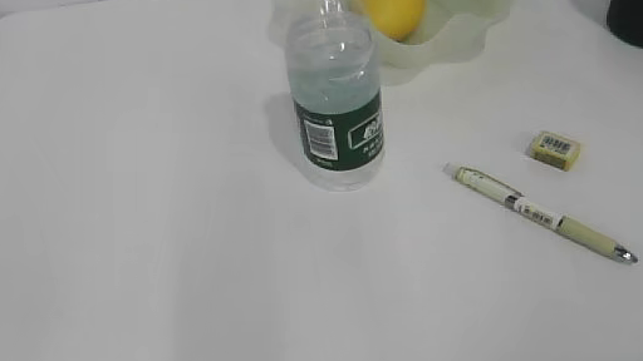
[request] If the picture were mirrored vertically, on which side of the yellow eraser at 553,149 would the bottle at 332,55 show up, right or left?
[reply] Left
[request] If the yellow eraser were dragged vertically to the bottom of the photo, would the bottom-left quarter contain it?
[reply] No
